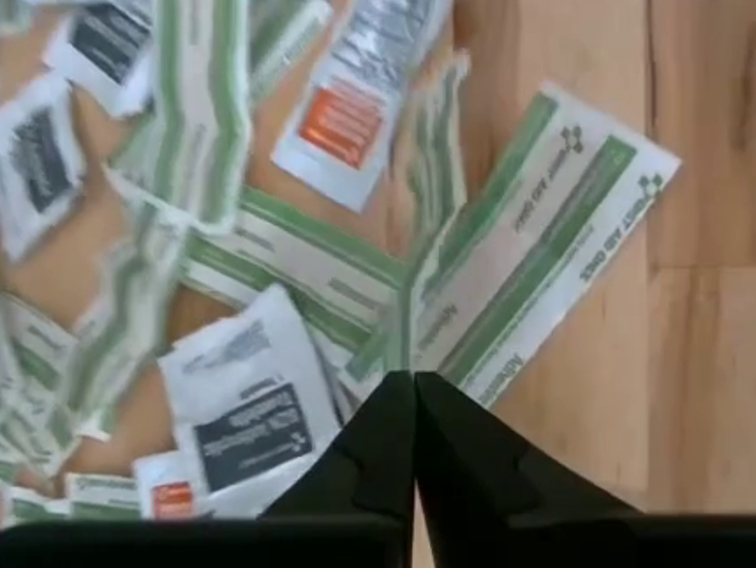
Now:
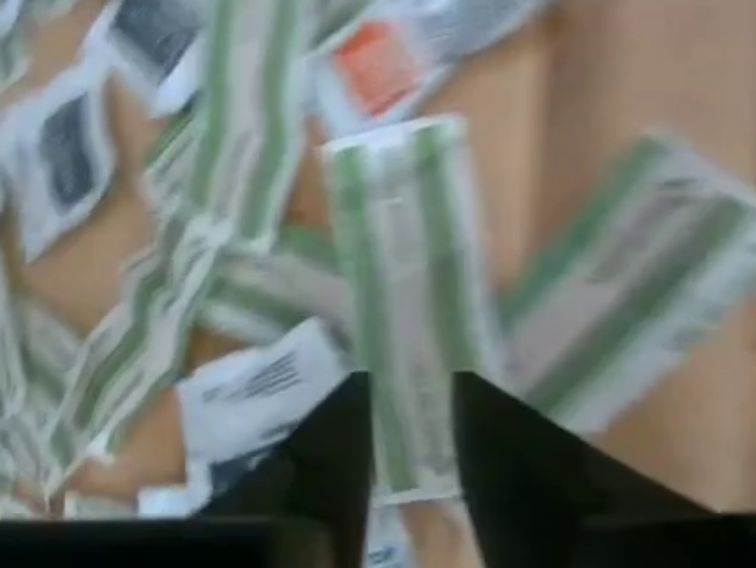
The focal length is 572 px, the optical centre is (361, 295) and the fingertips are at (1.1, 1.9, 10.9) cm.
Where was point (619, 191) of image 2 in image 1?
[527, 145]
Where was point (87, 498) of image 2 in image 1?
[87, 475]
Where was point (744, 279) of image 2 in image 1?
[631, 209]
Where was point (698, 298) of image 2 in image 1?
[598, 231]
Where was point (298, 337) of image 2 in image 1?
[263, 306]
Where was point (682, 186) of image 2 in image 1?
[574, 134]
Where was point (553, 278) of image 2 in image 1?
[480, 229]
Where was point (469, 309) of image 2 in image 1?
[414, 265]
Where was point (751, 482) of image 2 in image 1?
[656, 387]
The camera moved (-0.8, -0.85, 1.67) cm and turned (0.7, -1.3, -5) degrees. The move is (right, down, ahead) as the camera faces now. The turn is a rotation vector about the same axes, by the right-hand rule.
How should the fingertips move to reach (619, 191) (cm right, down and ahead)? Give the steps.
Match in image 1: (527, 145)
Lens distortion: small
Without the rotation = (527, 145) rotated by (-0.7, 1.3, 5) degrees = (553, 167)
Disparity in x = 553 − 619 = -66 px
Pixels from centre = 553 − 361 = 192 px
Depth = (focal length × move right − pixels from centre × move ahead) / disparity = (572 × (-0.8) − 192 × 1.67) / (-66) = (-457.6 − 320.64) / (-66) = -778.24 / (-66) = 11.8 cm
Right of the camera = (x − centre x) × depth / focal length = (619 − 361) × 11.8 / 572 = 5.3 cm
Down from the camera = (y − centre y) × depth / focal length = (191 − 295) × 11.8 / 572 = -2.1 cm
From the fingertips = (right, down, depth) − fingertips = (5.3, -2.1, 11.8) − (1.1, 1.9, 10.9) = (4.2, -4.0, 0.9) cm
Would the fingertips close on that exact spot? no
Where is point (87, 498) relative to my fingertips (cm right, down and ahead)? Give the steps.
Match in image 1: (87, 475)
Lens distortion: small
Without the rotation = (87, 475) rotated by (-0.7, 1.3, 5) degrees = (87, 457)
Disparity in y = 457 − 498 = -41 px
Pixels from centre = 457 − 295 = 162 px
Depth = (focal length × move down − pixels from centre × move ahead) / disparity = (572 × (-0.85) − 162 × 1.67) / (-41) = (-486.2 − 270.54) / (-41) = -756.74 / (-41) = 18.5 cm
Right of the camera = (x − centre x) × depth / focal length = (87 − 361) × 18.5 / 572 = -8.9 cm
Down from the camera = (y − centre y) × depth / focal length = (498 − 295) × 18.5 / 572 = 6.6 cm
From the fingertips = (right, down, depth) − fingertips = (-8.9, 6.6, 18.5) − (1.1, 1.9, 10.9) = (-10.0, 4.7, 7.6) cm
Would the fingertips close on that exact spot? no
